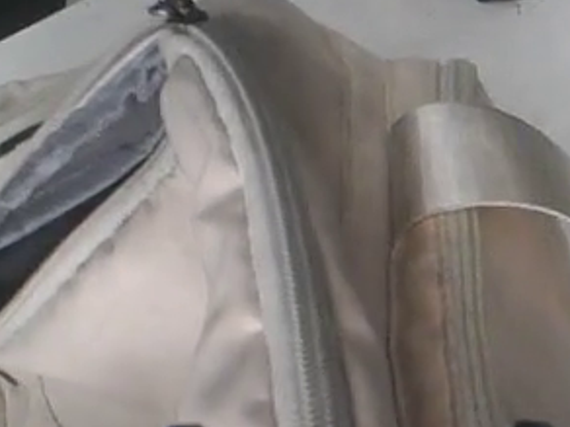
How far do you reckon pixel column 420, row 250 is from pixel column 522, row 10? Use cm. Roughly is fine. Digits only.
23
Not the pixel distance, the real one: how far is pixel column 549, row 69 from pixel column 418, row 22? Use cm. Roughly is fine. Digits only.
8
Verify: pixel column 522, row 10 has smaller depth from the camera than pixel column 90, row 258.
No.
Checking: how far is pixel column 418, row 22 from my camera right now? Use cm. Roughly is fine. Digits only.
47
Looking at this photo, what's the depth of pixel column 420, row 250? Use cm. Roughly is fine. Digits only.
24
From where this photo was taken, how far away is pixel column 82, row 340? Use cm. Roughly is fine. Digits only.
35
